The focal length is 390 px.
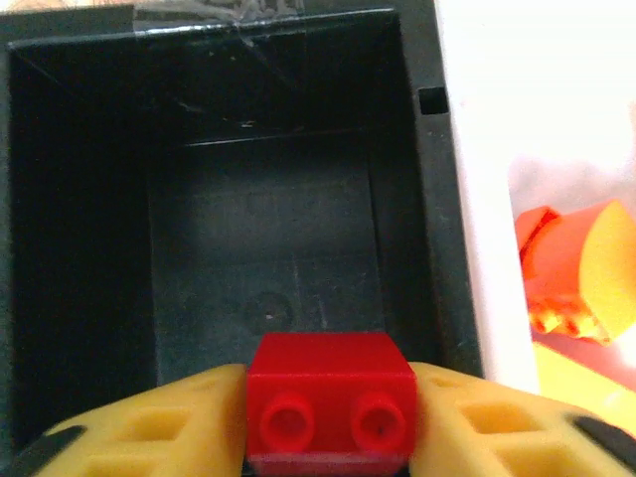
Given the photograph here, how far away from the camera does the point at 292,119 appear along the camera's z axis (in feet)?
0.497

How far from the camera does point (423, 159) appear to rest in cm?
9.4

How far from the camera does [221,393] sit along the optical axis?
0.254 feet

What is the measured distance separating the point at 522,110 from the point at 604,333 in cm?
10.6

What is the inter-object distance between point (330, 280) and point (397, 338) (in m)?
0.036

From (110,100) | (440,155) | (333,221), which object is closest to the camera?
(440,155)

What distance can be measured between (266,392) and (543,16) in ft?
0.681

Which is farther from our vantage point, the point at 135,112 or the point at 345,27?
the point at 135,112

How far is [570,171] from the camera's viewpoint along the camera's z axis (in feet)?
0.566

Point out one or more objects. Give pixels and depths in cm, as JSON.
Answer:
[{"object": "black container", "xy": [79, 199], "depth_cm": 12.3}, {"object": "red lego", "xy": [330, 397], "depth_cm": 7.2}]

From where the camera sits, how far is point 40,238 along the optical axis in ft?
0.342

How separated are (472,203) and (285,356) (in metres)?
0.056

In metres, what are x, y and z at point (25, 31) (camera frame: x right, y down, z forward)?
(-0.075, -0.053, 0.097)

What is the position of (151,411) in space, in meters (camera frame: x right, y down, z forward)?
(-0.031, 0.032, 0.071)

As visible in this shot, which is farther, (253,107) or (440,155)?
(253,107)

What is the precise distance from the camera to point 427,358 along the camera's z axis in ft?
0.351

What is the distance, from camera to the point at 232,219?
16.8 cm

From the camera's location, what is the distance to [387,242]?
0.498 ft
